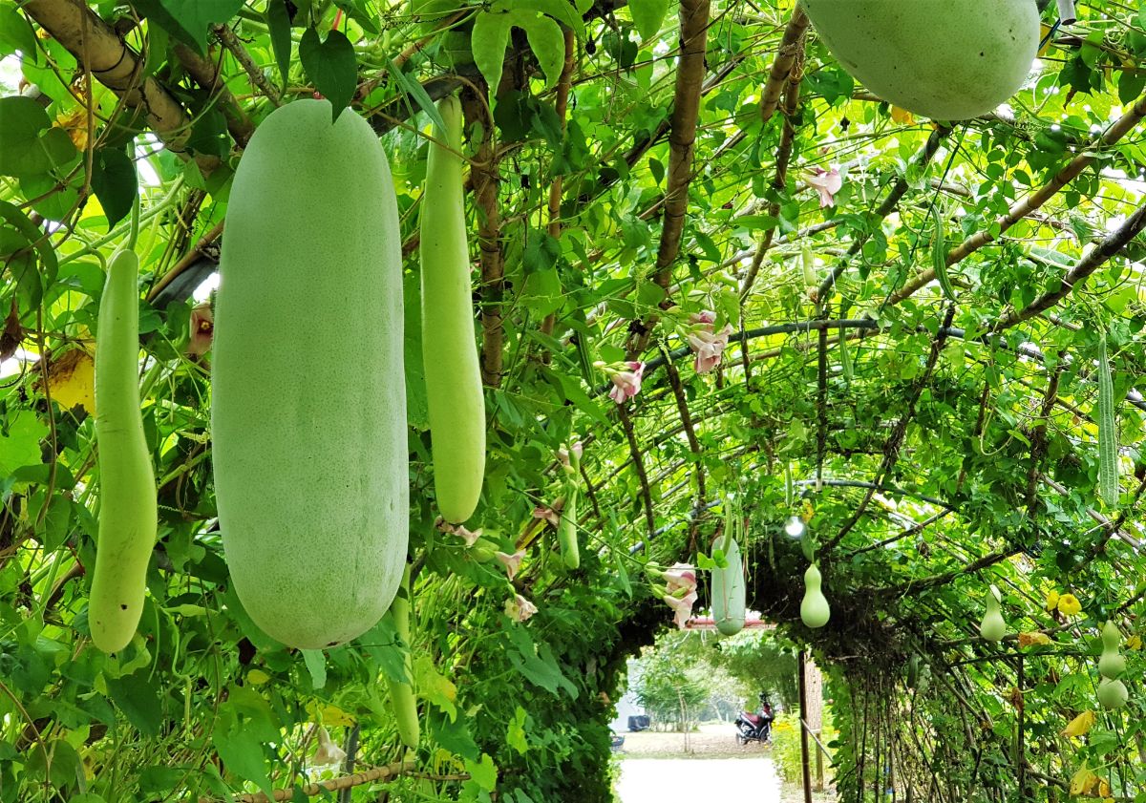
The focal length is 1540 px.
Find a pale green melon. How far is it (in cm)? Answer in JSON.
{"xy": [313, 379], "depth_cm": 151.2}
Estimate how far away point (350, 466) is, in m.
1.50
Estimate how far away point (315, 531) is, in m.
1.47
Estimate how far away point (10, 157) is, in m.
1.89
